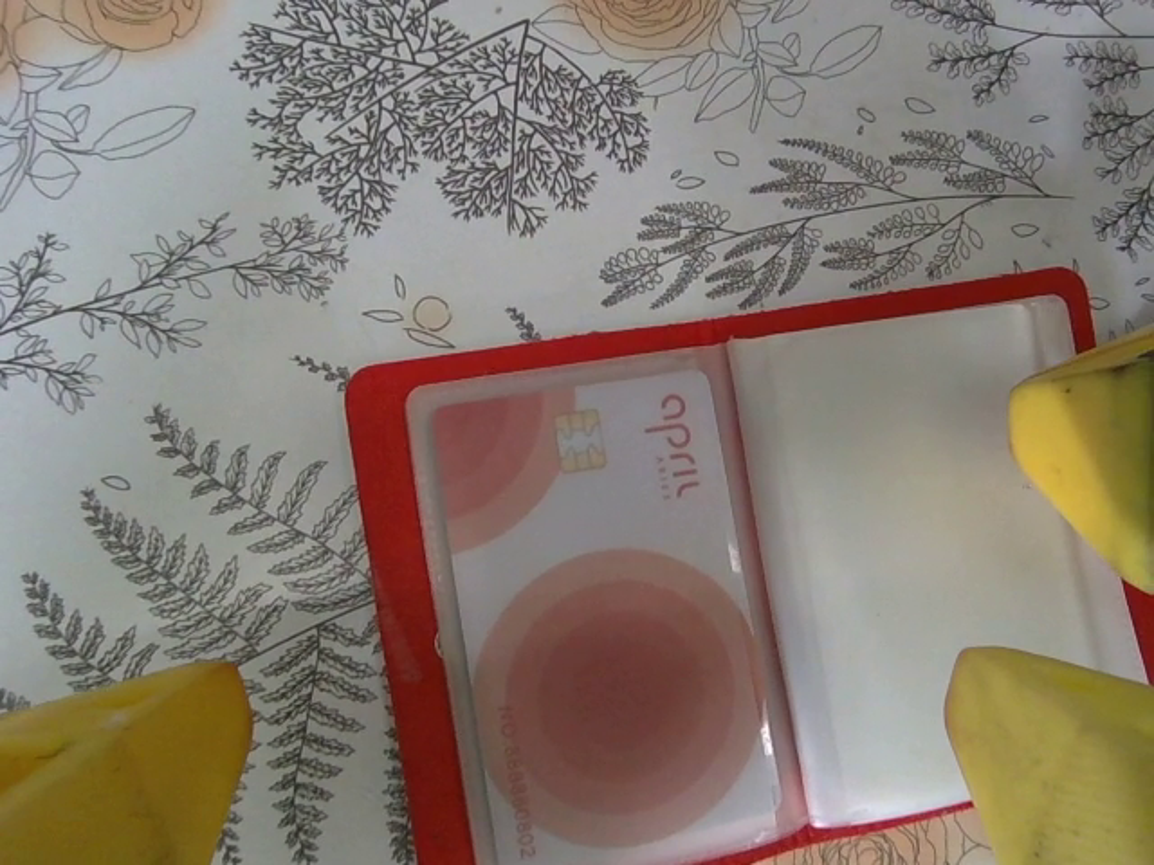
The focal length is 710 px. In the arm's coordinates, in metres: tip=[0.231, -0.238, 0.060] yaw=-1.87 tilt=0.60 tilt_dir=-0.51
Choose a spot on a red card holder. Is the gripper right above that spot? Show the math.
Red card holder: pixel (412, 610)
Spot straight below the gripper: (565, 642)
Offset right in the picture ≈ -0.029 m
Offset up in the picture ≈ 0.007 m
Picture right, in the arm's axes = (cos(yaw), sin(yaw)) = (cos(-1.87), sin(-1.87)) = (-0.295, -0.956)
Picture up, in the arm's axes = (-sin(yaw), cos(yaw)) = (0.956, -0.295)
Move = offset right * picture right + offset up * picture up = -0.029 * (-0.295, -0.956) + 0.007 * (0.956, -0.295) = (0.015, 0.026) m
Goal = tip + move = (0.231, -0.238) + (0.015, 0.026) = (0.246, -0.212) m
Distance to move = sqrt(0.015^2 + 0.026^2) = 0.030 m
Lined up (within 0.02 m)? 0.030 >= 0.02, so no
